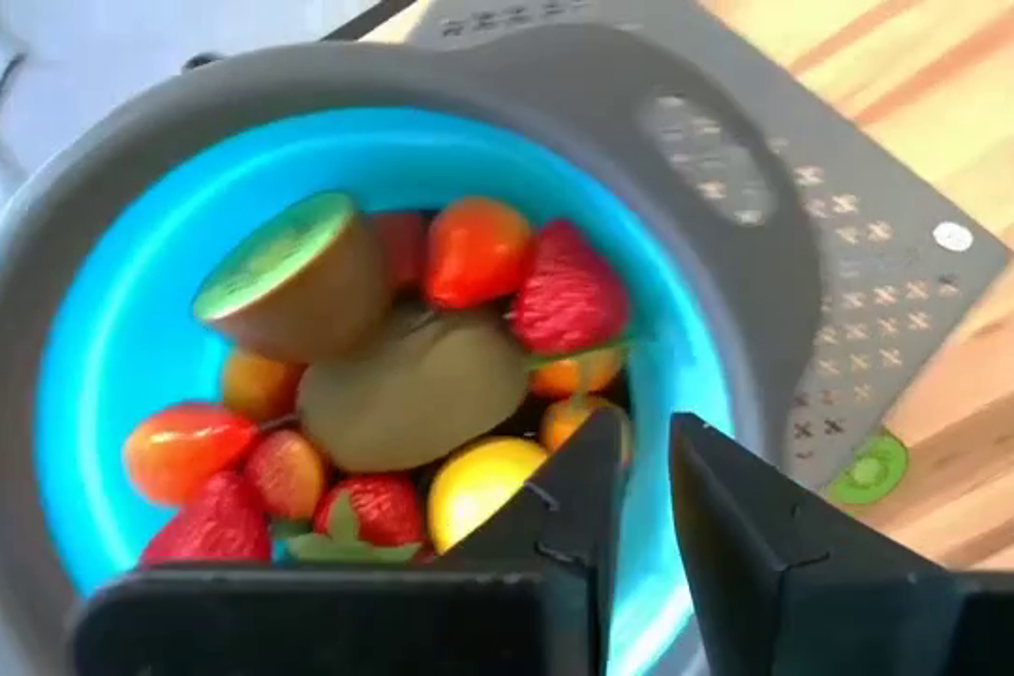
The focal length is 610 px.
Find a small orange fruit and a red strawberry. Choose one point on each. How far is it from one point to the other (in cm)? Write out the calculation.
Small orange fruit: at (586, 372), depth ≈ 19.2 cm
Red strawberry: at (569, 316), depth ≈ 17.0 cm
Gap across the image ≈ 1.7 cm
Depth gap = 19.2 - 17.0 = 2.2 cm
Distance = √(gap across the image² + depth gap²) = √(1.7² + 2.2²) = 2.8 cm
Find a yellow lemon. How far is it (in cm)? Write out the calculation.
Pixel: (491, 468)
Opposite edges: (428, 526), (521, 439)
Span in pixels = √((521 - 428)² + (526 - 439)²) = 127 px
Real span ≈ 3.7 cm
Distance = focal length × real span / span in pixels = 610 × 3.7 / 127 = 17.8 cm
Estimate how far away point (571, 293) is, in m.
0.169
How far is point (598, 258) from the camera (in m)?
0.170
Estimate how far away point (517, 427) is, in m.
0.196
